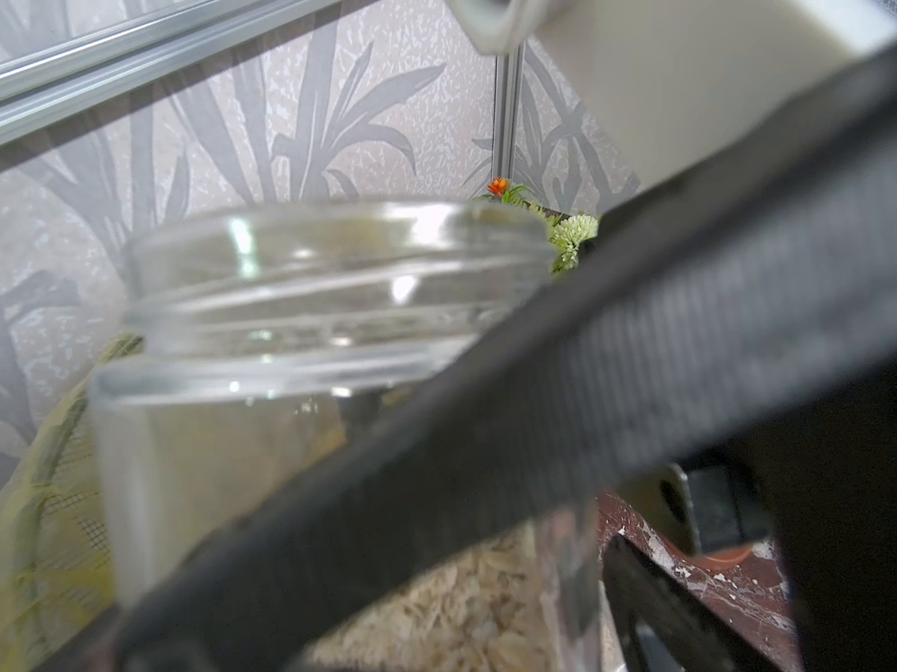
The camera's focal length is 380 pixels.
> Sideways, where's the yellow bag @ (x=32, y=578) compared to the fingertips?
15.9 cm left
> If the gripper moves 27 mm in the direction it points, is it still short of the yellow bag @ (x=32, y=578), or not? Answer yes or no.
yes
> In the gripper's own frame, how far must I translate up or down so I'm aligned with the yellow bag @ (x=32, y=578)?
6.8 cm down
